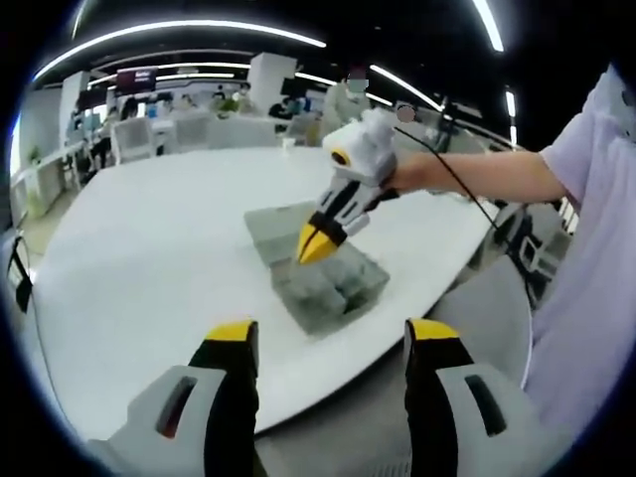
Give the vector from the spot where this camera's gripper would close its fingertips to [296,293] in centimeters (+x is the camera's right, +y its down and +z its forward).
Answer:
(-3.9, 3.6, 15.9)

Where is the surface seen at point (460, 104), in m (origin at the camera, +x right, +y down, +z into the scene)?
(3.426, -3.234, 3.875)

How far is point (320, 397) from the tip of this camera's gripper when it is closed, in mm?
166

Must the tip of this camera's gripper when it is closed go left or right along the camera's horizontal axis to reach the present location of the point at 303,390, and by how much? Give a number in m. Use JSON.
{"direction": "left", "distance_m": 0.025}

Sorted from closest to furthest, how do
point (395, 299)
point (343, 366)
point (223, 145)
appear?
point (343, 366) < point (395, 299) < point (223, 145)

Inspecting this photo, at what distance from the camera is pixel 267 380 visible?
20.3cm

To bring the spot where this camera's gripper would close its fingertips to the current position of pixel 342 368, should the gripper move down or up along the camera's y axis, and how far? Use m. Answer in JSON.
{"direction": "down", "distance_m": 0.130}

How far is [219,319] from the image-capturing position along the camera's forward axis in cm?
25.7

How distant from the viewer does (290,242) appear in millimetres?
373

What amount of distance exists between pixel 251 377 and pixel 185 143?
7.519 ft

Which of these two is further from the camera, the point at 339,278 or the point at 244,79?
the point at 244,79

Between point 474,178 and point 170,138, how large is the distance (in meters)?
2.567

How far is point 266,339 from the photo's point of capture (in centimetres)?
25.3

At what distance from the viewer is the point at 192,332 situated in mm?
225

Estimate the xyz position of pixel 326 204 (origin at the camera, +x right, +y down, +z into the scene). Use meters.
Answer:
(0.000, -0.036, 0.278)

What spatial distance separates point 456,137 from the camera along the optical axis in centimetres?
445.3

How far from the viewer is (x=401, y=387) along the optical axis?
0.701 ft

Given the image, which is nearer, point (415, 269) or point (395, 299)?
point (395, 299)

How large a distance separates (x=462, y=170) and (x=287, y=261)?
305mm

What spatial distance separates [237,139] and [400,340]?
1.255 meters

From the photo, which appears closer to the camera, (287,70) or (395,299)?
(395,299)

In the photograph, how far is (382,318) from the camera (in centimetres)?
32.0

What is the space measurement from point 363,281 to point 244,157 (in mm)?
907

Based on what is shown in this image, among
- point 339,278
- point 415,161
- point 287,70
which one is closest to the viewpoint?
point 415,161

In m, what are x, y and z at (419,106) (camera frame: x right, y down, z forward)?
(2.459, -3.284, 4.486)

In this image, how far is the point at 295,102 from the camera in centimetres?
338.9

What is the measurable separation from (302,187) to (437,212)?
1.871 ft
